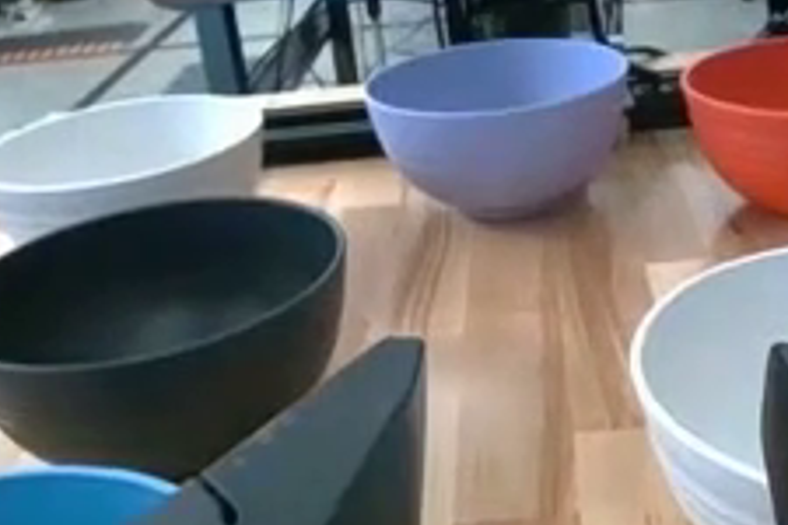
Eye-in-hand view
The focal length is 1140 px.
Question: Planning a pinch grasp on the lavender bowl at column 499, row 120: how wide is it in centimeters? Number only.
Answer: 13.2

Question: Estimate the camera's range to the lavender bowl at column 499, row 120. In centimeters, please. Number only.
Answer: 56.5

